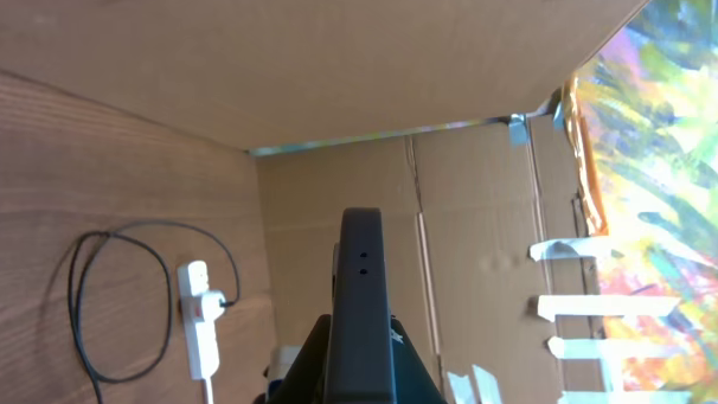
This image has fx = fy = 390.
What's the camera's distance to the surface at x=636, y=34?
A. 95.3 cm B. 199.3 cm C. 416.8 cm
A

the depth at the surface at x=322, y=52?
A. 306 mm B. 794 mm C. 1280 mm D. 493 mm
D

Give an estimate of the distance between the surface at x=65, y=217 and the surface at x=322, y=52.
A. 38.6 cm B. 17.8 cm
A

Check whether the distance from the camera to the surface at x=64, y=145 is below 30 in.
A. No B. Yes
B

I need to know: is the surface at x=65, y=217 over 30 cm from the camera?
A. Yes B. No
A

